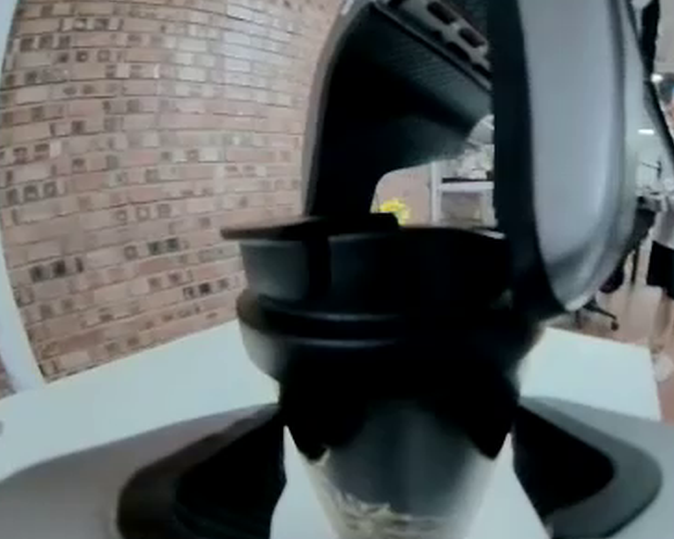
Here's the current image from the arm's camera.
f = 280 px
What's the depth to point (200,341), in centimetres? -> 42.1
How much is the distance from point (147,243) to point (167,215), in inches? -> 4.5
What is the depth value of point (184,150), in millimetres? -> 880
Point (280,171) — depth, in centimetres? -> 111.9
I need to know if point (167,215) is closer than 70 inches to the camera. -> yep
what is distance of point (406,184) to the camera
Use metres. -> 1.614
